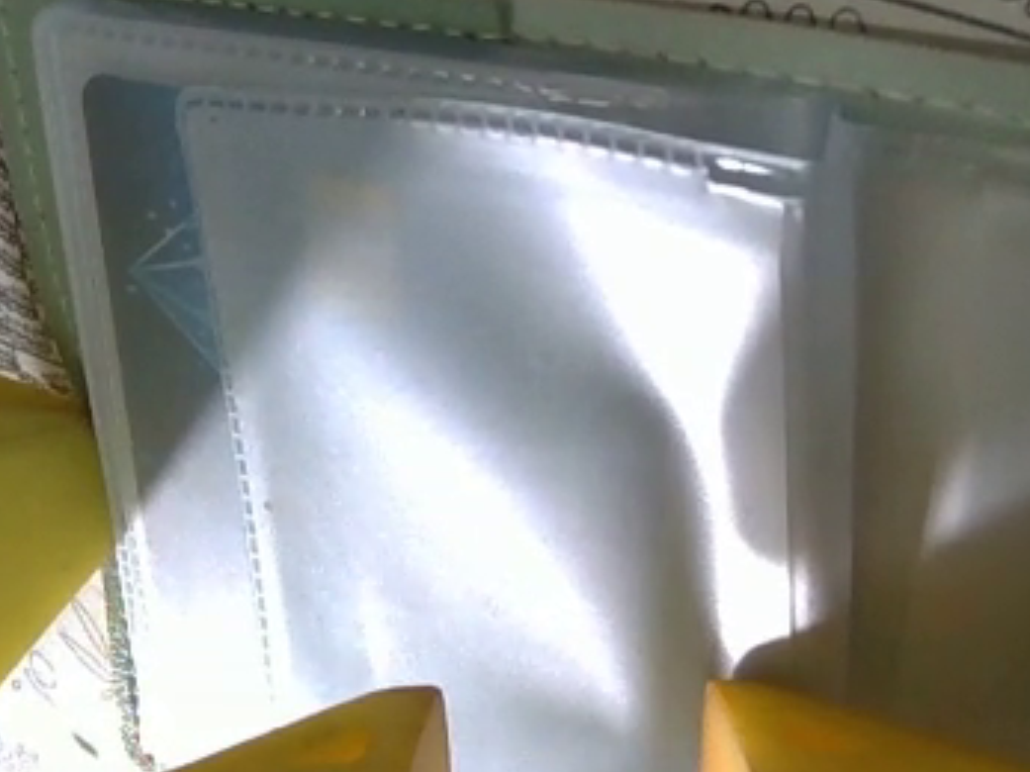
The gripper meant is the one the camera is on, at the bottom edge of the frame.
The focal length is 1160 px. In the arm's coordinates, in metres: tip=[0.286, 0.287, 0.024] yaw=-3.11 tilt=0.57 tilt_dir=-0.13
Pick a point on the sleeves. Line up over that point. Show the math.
Sleeves: pixel (494, 387)
Spot straight below the gripper: (628, 683)
Offset right in the picture ≈ -0.012 m
Offset up in the picture ≈ 0.025 m
Picture right, in the arm's axes = (cos(yaw), sin(yaw)) = (cos(-3.11), sin(-3.11)) = (-1.000, -0.032)
Picture up, in the arm's axes = (-sin(yaw), cos(yaw)) = (0.032, -1.000)
Move = offset right × picture right + offset up × picture up = -0.012 × (-1.000, -0.032) + 0.025 × (0.032, -1.000) = (0.013, -0.025) m
Target = tip + move = (0.286, 0.287) + (0.013, -0.025) = (0.299, 0.262) m
Length of the move = √(0.013² + (-0.025)²) = 0.028 m
Lined up to begin with (within 0.02 m)? 0.028 ≥ 0.02, so no
